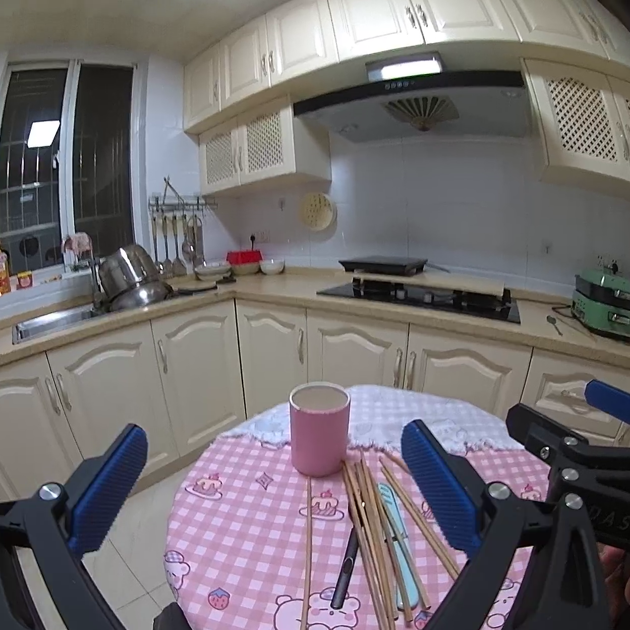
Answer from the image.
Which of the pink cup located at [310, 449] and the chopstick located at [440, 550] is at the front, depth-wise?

the chopstick

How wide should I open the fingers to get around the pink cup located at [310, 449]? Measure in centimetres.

7.5 centimetres

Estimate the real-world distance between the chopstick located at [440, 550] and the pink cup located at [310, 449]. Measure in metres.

0.212 metres

